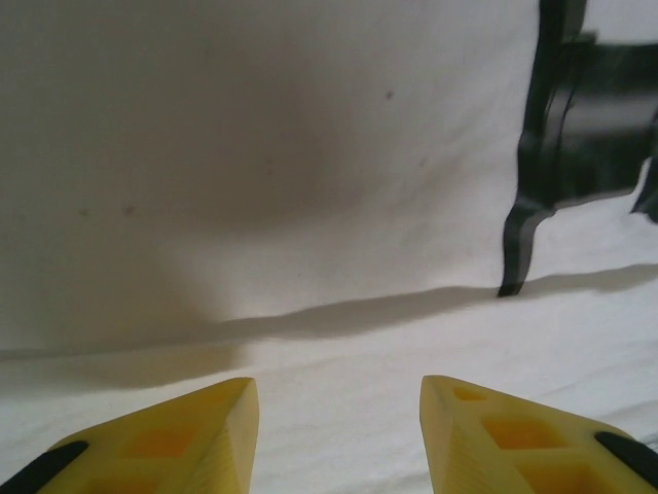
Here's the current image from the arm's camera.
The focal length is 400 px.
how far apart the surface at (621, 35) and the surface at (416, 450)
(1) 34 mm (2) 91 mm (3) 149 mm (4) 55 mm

3

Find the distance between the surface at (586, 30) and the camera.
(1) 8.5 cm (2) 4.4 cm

1

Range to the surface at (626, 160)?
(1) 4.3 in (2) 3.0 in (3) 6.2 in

1

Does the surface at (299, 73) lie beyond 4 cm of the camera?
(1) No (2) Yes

2

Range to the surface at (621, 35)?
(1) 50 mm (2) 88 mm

2

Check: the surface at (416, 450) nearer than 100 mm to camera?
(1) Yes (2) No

2

